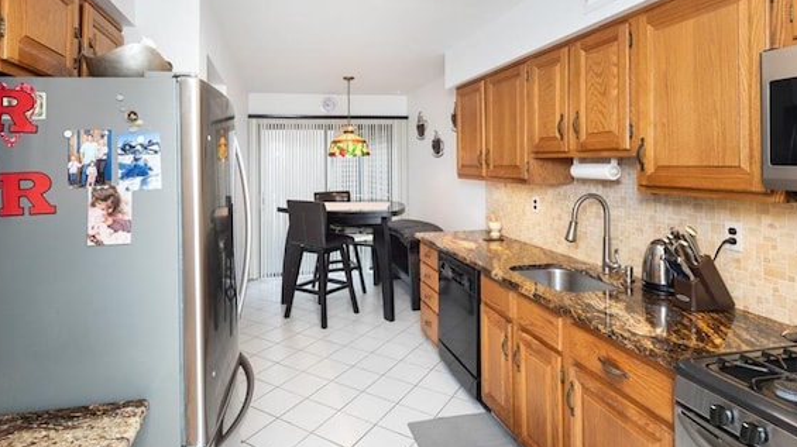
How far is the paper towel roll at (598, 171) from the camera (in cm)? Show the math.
Endpoints: (569, 170), (621, 169)
Physical size ≈ 26.8 cm
Apparent size = sqrt((621 - 569)^2 + (170 - 169)^2) = 52 px
Focal length ≈ 500 px
Depth = focal length * physical size / apparent size = 500 * 26.8 / 52 = 257.7 cm
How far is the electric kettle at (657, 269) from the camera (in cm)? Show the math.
Endpoints: (658, 238), (658, 293)
Physical size ≈ 23.5 cm
Apparent size = 293 - 238 = 55 px
Depth = focal length * physical size / apparent size = 500 * 23.5 / 55 = 213.6 cm
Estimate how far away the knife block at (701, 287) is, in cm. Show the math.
Endpoints: (674, 301), (734, 301)
Physical size ≈ 22.2 cm
Apparent size = 734 - 674 = 60 px
Depth = focal length * physical size / apparent size = 500 * 22.2 / 60 = 185.0 cm
